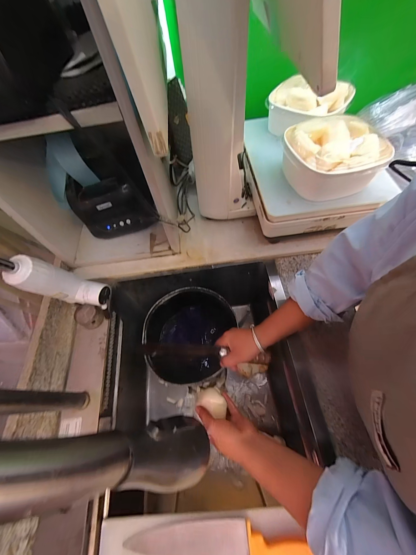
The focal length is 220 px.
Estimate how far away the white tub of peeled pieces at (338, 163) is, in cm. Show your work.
Edge pixels: (282, 158), (393, 158)
Actual size ≈ 20.8 cm
Size in the image = 393 - 282 = 111 px
Distance = focal length · actual size / size in the image = 220 · 20.8 / 111 = 41.2 cm
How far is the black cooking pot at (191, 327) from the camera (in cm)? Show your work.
Edge pixels: (189, 286), (189, 385)
Actual size ≈ 26.4 cm
Size in the image = 385 - 286 = 99 px
Distance = focal length · actual size / size in the image = 220 · 26.4 / 99 = 58.7 cm
